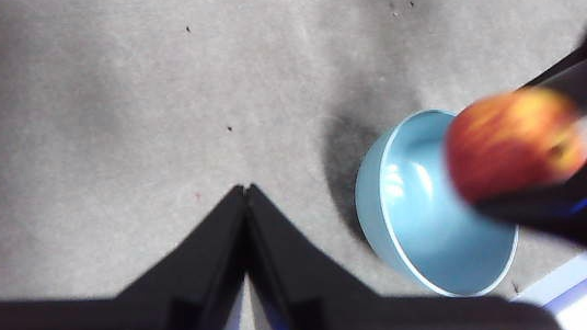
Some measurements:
If the camera panned left, would the apple's distance from the centre of the view grow? -> Yes
Which way should a virtual pan shift the view, left or right, so that the bowl located at (423, 230) drifts toward the edge? -> Left
